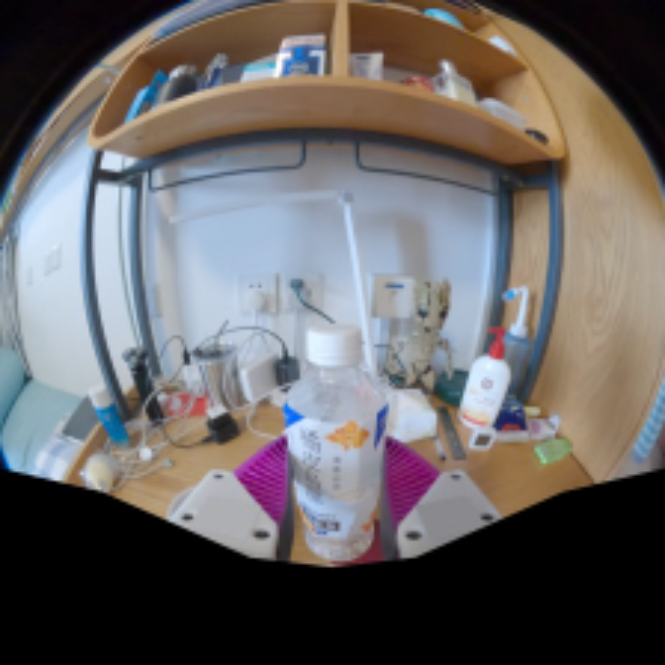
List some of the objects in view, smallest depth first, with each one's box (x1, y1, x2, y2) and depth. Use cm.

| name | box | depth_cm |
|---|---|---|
| white pump bottle | [457, 330, 511, 428] | 36.5 |
| black power adapter | [202, 404, 240, 442] | 37.3 |
| white tissue pack | [386, 389, 436, 442] | 38.2 |
| white desk lamp | [169, 190, 377, 377] | 38.5 |
| metal cup | [193, 344, 243, 410] | 40.6 |
| water flosser | [502, 285, 531, 395] | 40.9 |
| black power adapter | [276, 353, 300, 386] | 46.1 |
| robot figurine | [386, 279, 451, 392] | 47.2 |

